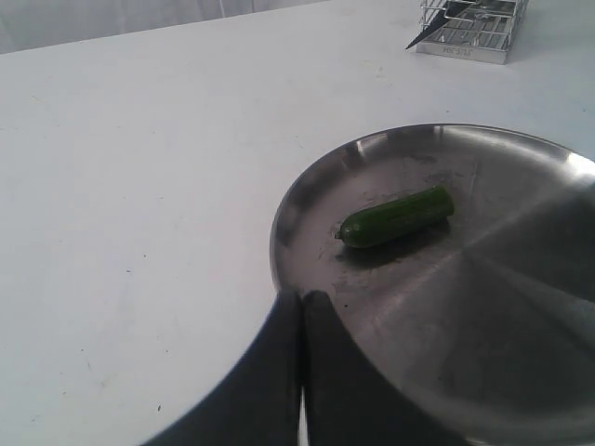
Q1. Length of the vegetable near (x=394, y=216)?
1: 12.2 cm
2: 17.2 cm
3: 8.6 cm
4: 6.1 cm
A1. 3

Q2. What would you say the width of the vegetable near (x=394, y=216) is?
1: 2.6 cm
2: 5.4 cm
A2. 1

